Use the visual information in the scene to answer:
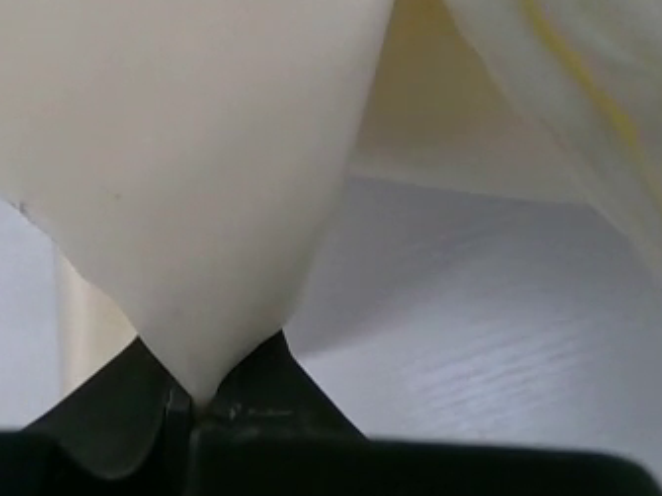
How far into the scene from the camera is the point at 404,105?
219 millimetres

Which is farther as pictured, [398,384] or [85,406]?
[398,384]

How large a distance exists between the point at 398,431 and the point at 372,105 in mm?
100

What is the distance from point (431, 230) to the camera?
220 mm

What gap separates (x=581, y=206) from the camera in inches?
8.60

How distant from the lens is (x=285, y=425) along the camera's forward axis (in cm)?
8.2

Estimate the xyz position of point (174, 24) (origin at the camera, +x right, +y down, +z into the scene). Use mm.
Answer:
(-44, -63, 213)

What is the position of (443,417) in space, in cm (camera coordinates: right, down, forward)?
(3.3, 5.1, 24.0)

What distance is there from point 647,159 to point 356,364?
0.10 m

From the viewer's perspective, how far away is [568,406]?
0.23 meters

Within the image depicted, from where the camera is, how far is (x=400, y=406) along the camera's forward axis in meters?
0.24

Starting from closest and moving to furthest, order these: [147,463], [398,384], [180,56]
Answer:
[147,463]
[180,56]
[398,384]

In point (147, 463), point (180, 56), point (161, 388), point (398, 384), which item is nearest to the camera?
point (147, 463)

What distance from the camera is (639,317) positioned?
22.0cm

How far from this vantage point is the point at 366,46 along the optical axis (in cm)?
20.5

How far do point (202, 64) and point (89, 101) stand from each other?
0.120ft

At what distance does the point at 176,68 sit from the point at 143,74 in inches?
0.41

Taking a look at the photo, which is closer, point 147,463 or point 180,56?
point 147,463

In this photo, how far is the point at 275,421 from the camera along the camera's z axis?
8.4 cm

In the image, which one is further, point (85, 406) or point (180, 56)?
point (180, 56)

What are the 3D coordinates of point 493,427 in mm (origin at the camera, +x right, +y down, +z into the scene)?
(47, 53, 238)

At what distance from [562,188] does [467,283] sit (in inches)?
1.44

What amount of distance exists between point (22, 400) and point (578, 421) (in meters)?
0.18
